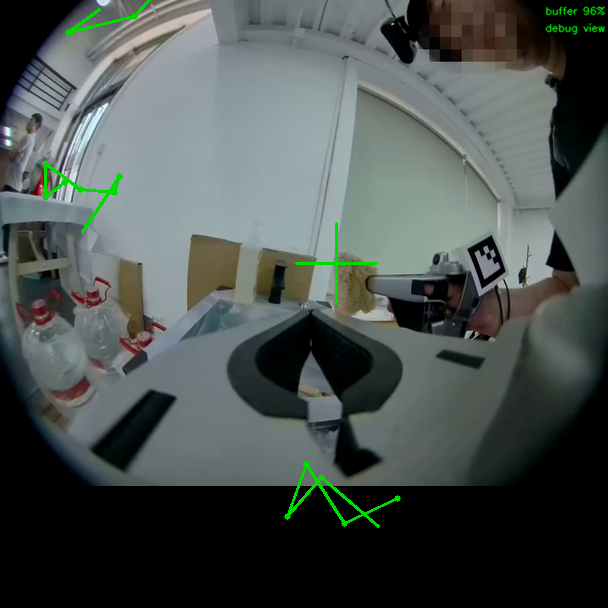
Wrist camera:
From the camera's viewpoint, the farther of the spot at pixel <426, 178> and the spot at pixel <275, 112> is the spot at pixel <426, 178>.
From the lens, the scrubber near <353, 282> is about 18.2cm away.
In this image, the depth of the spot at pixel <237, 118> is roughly 61.2cm.
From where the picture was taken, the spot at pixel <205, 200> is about 60.3cm away.
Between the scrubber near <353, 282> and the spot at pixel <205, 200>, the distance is 74.2cm.
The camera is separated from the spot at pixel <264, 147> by 64.6cm.
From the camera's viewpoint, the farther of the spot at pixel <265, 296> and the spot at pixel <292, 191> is the spot at pixel <292, 191>.
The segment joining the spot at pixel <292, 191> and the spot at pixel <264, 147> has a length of 28.1cm.
